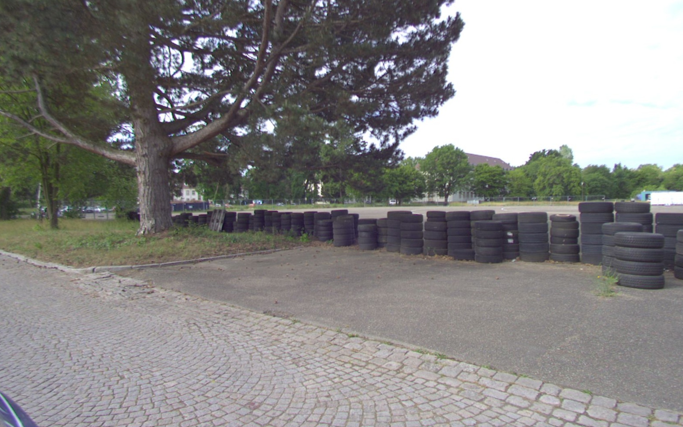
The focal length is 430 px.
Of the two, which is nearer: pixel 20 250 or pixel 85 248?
pixel 85 248

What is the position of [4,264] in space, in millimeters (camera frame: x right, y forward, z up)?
(-9835, 12999, -1441)

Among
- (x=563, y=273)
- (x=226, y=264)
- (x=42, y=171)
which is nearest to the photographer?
(x=563, y=273)

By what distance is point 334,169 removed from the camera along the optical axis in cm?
1632

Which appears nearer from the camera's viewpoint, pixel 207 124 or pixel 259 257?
pixel 259 257

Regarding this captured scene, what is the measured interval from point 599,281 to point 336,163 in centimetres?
1071

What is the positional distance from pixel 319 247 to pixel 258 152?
4734 millimetres

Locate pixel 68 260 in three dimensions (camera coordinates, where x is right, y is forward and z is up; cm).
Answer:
(-716, 1164, -119)

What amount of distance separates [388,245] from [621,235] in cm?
627

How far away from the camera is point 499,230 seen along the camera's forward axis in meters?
9.53

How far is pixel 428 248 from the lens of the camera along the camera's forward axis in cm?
1143

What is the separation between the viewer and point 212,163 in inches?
617

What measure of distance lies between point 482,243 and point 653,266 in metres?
3.64

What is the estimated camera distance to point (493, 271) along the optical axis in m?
8.55

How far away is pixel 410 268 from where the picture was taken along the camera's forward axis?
30.2 ft

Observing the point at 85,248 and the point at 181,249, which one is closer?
the point at 181,249

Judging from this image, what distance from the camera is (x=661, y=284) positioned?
20.9 ft

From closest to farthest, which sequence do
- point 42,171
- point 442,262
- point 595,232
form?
point 595,232 → point 442,262 → point 42,171

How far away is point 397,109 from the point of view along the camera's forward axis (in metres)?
14.5

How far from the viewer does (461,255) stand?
403 inches

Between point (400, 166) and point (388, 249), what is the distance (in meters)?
4.15

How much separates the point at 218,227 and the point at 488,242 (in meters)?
15.0

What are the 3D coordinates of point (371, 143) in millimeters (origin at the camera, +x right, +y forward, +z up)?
(1203, 17093, 2707)
